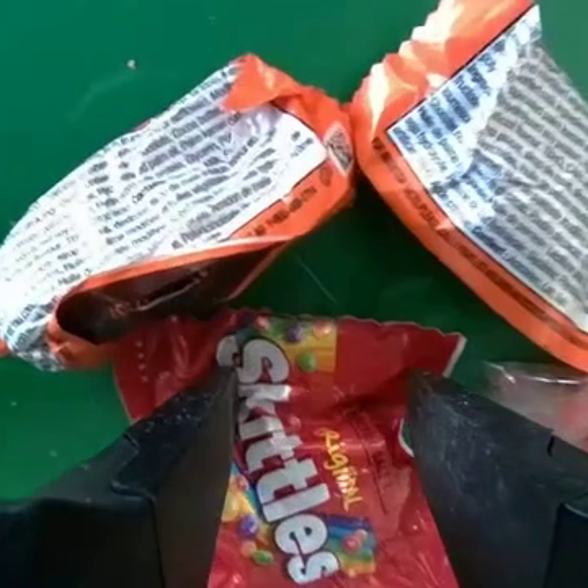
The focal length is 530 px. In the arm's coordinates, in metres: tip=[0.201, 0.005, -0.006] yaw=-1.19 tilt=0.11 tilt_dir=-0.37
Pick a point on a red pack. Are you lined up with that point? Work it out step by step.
Red pack: at (327, 525)
Where the gripper would land: (321, 391)
Offset right in the picture ≈ 0.000 m
Offset up in the picture ≈ -0.026 m
Picture right, in the arm's axes = (cos(yaw), sin(yaw)) = (cos(-1.19), sin(-1.19)) = (0.372, -0.928)
Picture up, in the arm's axes = (-sin(yaw), cos(yaw)) = (0.928, 0.372)
Move = offset right × picture right + offset up × picture up = 0.000 × (0.372, -0.928) + (-0.026) × (0.928, 0.372) = (-0.024, -0.010) m
New position = tip + move = (0.201, 0.005) + (-0.024, -0.010) = (0.177, -0.005) m
Length of the move = √((-0.024)² + (-0.010)²) = 0.026 m
Lined up (within 0.02 m)? 0.026 ≥ 0.02, so no
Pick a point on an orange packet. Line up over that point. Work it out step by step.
Orange packet: at (146, 239)
Where the gripper would land: (321, 391)
Offset right in the picture ≈ -0.032 m
Offset up in the picture ≈ 0.034 m
Picture right, in the arm's axes = (cos(yaw), sin(yaw)) = (cos(-1.19), sin(-1.19)) = (0.372, -0.928)
Picture up, in the arm's axes = (-sin(yaw), cos(yaw)) = (0.928, 0.372)
Move = offset right × picture right + offset up × picture up = -0.032 × (0.372, -0.928) + 0.034 × (0.928, 0.372) = (0.020, 0.042) m
New position = tip + move = (0.201, 0.005) + (0.020, 0.042) = (0.221, 0.047) m
Length of the move = √(0.020² + 0.042²) = 0.047 m
Lined up to begin with (within 0.02 m)? 0.047 ≥ 0.02, so no
